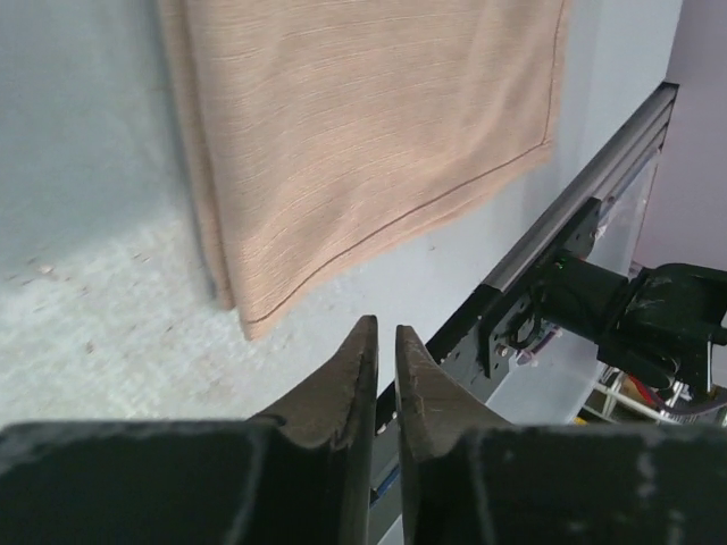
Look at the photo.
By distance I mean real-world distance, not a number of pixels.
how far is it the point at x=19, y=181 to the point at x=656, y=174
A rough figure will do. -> ~0.69 m
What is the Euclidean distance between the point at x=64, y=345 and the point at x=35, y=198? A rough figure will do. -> Just about 0.05 m.
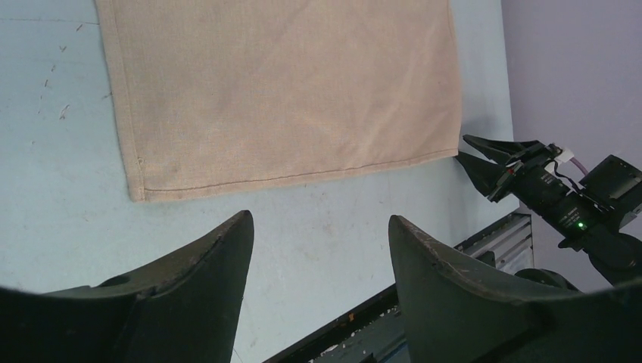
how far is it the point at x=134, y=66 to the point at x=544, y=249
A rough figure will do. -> ~0.85 m
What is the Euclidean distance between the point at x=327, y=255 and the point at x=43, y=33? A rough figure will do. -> Just about 0.31 m.
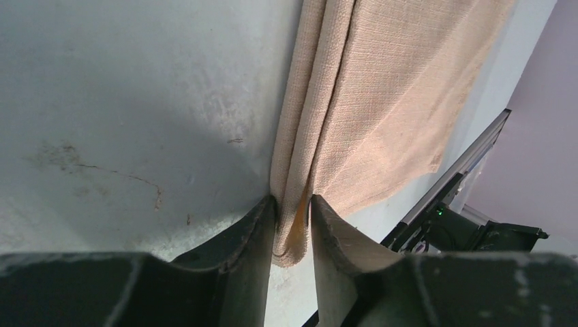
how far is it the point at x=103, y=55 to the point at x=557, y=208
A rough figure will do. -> ~0.80 m
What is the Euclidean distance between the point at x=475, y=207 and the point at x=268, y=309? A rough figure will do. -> Just about 0.71 m.
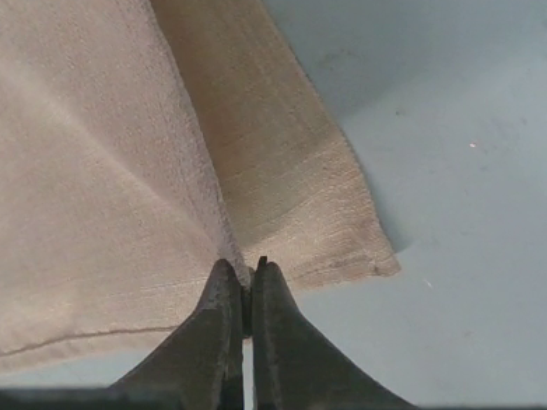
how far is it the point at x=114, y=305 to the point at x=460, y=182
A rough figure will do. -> ~0.15 m
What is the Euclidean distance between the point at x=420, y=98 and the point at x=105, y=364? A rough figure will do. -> Just about 0.20 m.
